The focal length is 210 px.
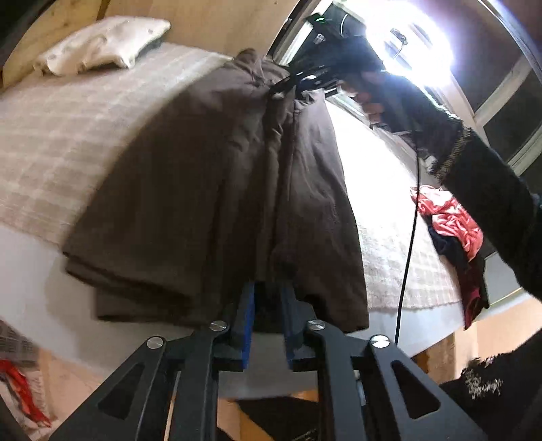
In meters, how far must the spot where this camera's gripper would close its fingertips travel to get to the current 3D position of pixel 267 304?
0.016

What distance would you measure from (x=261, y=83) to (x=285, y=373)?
389 millimetres

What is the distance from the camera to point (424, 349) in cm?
20.0

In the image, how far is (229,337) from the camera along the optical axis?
0.072m

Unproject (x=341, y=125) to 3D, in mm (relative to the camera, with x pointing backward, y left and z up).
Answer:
(-438, -176, 253)

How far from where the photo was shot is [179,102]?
0.600ft

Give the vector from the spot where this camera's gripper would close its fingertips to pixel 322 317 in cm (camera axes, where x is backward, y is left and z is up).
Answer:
(-1.2, -4.1, -3.2)

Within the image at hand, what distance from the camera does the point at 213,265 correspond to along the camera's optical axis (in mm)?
128

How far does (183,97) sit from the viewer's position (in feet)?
0.616

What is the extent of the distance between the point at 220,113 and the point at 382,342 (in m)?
0.235

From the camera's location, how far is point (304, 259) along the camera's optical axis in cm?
15.6

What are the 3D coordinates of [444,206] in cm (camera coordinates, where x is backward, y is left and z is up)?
(-37.2, -43.1, 5.4)

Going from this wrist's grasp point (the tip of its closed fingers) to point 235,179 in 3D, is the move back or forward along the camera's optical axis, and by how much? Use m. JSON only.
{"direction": "forward", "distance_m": 0.036}

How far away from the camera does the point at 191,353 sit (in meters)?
0.057

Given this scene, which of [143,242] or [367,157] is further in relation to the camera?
[367,157]

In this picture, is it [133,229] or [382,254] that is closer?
[133,229]

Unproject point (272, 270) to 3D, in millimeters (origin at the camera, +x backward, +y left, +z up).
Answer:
(-144, -3, -29)

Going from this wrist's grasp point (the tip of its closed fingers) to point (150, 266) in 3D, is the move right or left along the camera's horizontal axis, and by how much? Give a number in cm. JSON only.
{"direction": "left", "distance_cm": 7.0}

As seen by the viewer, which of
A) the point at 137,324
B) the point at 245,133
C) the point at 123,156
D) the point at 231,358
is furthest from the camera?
the point at 245,133

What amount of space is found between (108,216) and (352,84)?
0.295 meters

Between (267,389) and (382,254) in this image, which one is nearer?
(267,389)

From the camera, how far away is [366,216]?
0.265 metres

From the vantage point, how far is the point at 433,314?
0.800ft

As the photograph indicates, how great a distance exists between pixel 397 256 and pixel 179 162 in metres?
0.295

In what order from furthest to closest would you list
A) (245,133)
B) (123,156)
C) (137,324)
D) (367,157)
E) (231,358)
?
(367,157) → (245,133) → (123,156) → (137,324) → (231,358)

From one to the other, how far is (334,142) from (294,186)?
0.435ft

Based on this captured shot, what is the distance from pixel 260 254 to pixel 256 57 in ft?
1.419
